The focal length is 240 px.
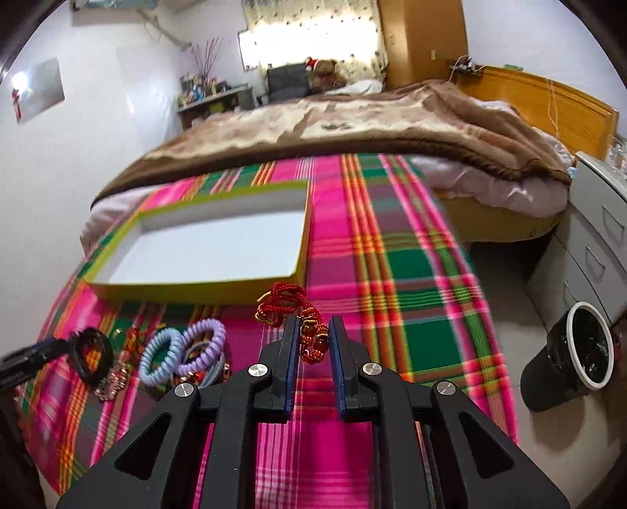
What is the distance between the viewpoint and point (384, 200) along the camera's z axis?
0.27m

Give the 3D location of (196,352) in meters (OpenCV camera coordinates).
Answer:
(-0.086, 0.066, 0.157)

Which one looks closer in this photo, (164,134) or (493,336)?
(493,336)

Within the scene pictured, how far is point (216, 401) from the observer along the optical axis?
0.06 metres

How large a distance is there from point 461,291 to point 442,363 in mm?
67

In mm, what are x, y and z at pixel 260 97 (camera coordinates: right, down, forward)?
(-526, -1697, 2007)

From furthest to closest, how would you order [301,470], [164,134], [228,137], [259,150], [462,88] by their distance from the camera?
[164,134] > [462,88] > [228,137] > [259,150] > [301,470]

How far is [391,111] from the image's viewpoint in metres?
1.02

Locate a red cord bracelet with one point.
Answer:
(284, 300)

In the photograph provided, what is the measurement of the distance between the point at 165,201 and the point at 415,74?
1.91 m

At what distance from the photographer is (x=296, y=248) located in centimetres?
23.1

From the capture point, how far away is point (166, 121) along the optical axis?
67.35 inches

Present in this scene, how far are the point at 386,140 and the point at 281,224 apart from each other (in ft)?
1.20

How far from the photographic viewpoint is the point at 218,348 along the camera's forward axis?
0.14 m

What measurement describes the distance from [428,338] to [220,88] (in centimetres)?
281.4

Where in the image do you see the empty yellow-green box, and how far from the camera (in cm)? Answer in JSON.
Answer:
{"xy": [204, 288], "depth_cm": 17.4}

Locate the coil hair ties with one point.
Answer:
[180,349]

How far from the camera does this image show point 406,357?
0.463 feet

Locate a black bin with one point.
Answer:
(576, 349)

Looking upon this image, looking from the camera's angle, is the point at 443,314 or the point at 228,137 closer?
the point at 443,314

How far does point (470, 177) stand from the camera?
453 millimetres
